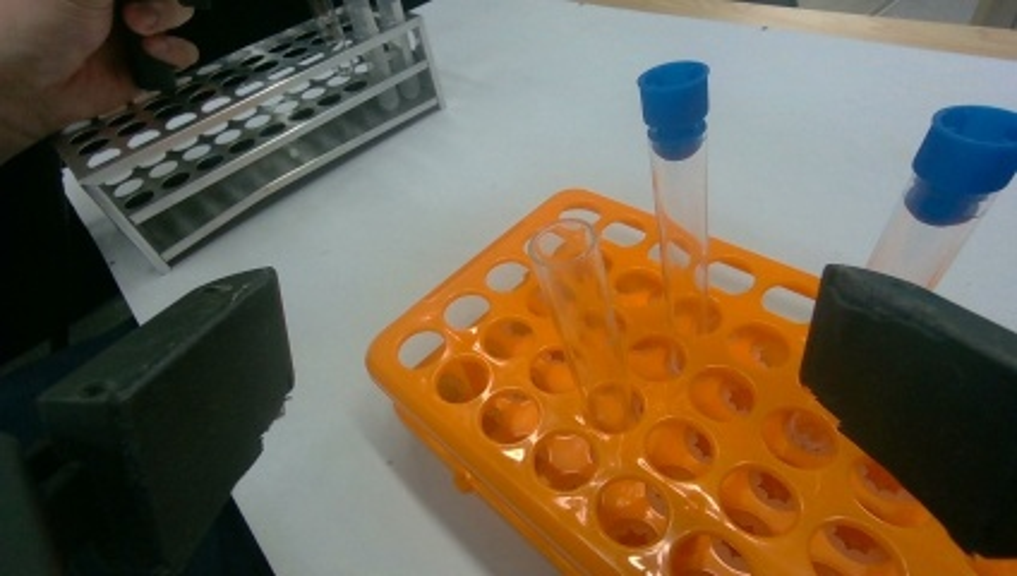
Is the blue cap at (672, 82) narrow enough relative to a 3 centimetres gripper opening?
Yep
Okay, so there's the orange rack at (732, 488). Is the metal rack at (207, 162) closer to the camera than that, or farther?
Farther
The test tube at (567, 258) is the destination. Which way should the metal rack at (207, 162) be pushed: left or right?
Right
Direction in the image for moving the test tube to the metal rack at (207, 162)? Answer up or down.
Up
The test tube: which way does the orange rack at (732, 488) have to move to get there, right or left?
Left
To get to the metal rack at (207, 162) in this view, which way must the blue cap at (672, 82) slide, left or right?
Left
